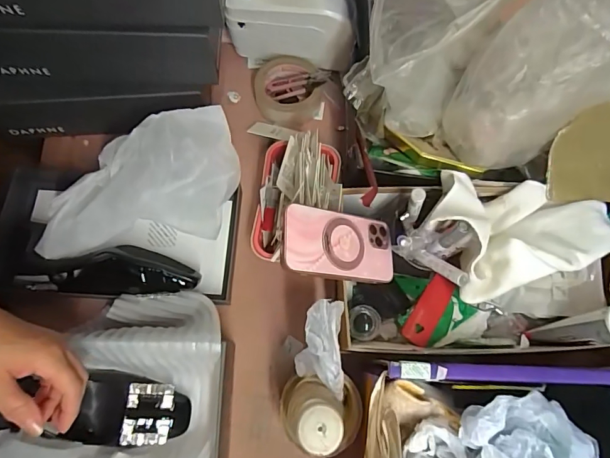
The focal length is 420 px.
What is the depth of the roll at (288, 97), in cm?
64.9
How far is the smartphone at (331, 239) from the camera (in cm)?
46.7
